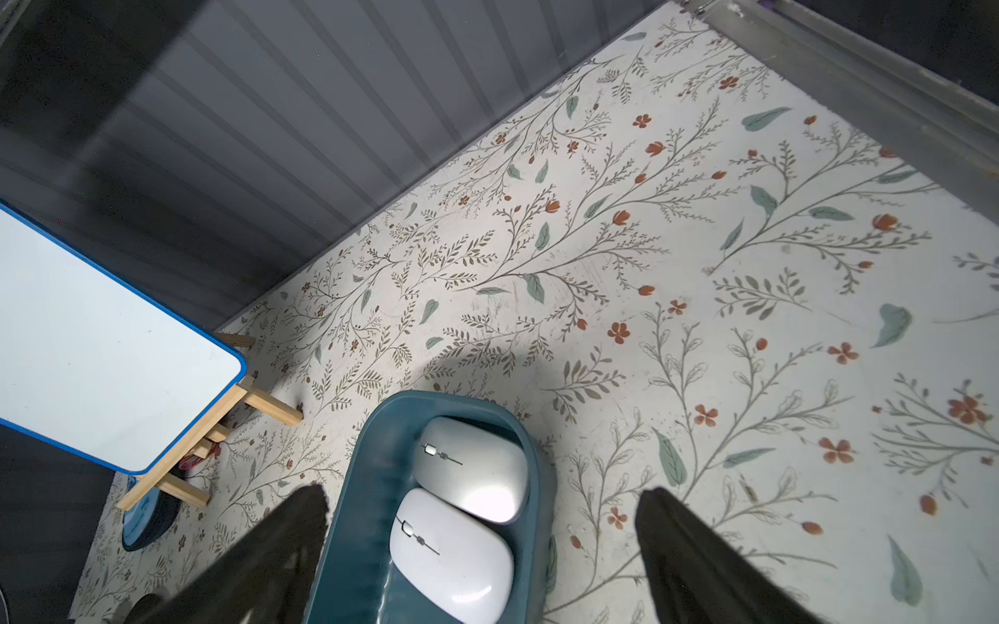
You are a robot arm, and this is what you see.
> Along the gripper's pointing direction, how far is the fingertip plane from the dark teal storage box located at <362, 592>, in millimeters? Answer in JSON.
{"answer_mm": 96}
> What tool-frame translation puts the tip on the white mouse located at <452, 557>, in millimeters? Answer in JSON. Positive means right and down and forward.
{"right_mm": -24, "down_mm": 178, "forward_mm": 88}
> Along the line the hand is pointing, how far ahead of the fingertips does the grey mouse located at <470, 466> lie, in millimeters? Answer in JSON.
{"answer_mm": 131}
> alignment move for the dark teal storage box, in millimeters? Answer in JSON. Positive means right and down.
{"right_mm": -102, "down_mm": 237}
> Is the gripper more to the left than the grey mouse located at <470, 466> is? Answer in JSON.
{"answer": false}
